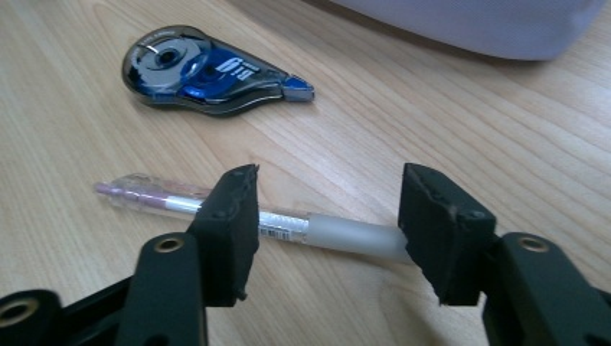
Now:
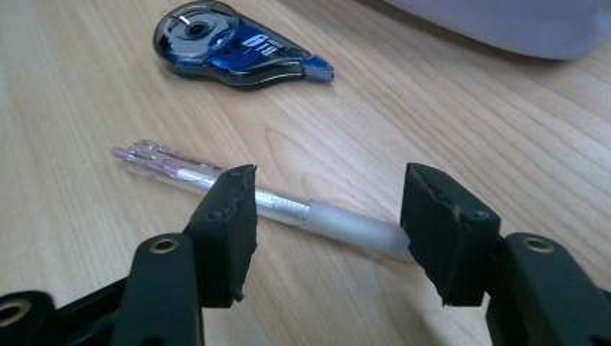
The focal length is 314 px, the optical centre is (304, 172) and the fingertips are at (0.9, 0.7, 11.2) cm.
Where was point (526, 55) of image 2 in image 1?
[508, 58]
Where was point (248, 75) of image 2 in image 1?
[226, 102]
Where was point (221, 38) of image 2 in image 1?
[193, 64]
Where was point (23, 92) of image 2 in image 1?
out of view
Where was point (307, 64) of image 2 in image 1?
[286, 85]
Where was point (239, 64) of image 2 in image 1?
[216, 91]
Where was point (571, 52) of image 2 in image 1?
[551, 53]
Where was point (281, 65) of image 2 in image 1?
[259, 89]
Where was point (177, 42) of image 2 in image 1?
[148, 73]
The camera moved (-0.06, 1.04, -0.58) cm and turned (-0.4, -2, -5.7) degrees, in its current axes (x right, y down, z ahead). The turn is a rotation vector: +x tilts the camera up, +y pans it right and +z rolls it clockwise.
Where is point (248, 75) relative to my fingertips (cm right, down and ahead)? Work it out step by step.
Match in image 1: (226, 102)
Lens distortion: small
Without the rotation = (226, 102) rotated by (0.4, 2, 5.7) degrees = (245, 93)
Shift in y = 93 - 75 = 18 px
Pixels from centre = 93 - 172 = -79 px
Depth = (focal length · move down - pixels from centre · move ahead) / shift = (314 · 1.04 - (-79) · (-0.58)) / 18 = (326.56 - 45.82) / 18 = 280.74 / 18 = 15.6 cm
Right of the camera = (x - centre x) · depth / focal length = (248 - 304) · 15.6 / 314 = -2.8 cm
Down from the camera = (y - centre y) · depth / focal length = (75 - 172) · 15.6 / 314 = -4.8 cm
Offset = (right, down, depth) - fingertips = (-2.8, -4.8, 15.6) - (0.9, 0.7, 11.2) = (-3.7, -5.5, 4.4) cm
Between the fingers? no
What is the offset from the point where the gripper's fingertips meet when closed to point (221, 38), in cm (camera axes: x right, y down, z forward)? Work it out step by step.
Match in image 1: (193, 64)
Lens distortion: small
Without the rotation = (193, 64) rotated by (0.4, 2, 5.7) degrees = (216, 53)
Shift in y = 53 - 38 = 15 px
Pixels from centre = 53 - 172 = -119 px
Depth = (focal length · move down - pixels from centre · move ahead) / shift = (314 · 1.04 - (-119) · (-0.58)) / 15 = (326.56 - 69.02) / 15 = 257.54 / 15 = 17.2 cm
Right of the camera = (x - centre x) · depth / focal length = (221 - 304) · 17.2 / 314 = -4.5 cm
Down from the camera = (y - centre y) · depth / focal length = (38 - 172) · 17.2 / 314 = -7.3 cm
Offset = (right, down, depth) - fingertips = (-4.5, -7.3, 17.2) - (0.9, 0.7, 11.2) = (-5.4, -8.0, 6.0) cm
Between the fingers? no
